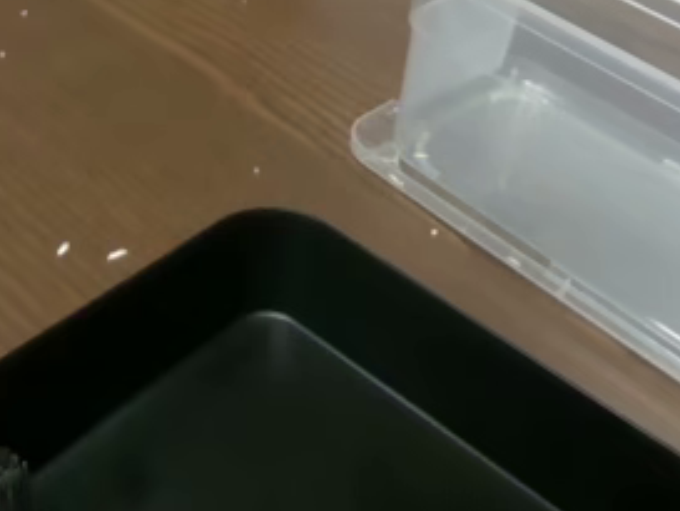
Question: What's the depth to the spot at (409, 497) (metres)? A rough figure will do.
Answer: The camera is 0.24 metres from the spot at (409, 497).

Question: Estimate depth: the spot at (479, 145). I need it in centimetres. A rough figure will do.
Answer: Maybe 32 centimetres.

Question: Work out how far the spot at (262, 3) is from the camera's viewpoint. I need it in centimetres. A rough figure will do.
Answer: Estimated at 45 centimetres.

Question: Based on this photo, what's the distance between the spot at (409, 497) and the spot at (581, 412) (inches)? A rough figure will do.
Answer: Roughly 2 inches in a straight line.

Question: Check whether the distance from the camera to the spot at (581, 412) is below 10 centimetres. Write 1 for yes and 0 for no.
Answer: 0

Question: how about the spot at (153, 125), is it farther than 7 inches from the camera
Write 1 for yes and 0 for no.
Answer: 1

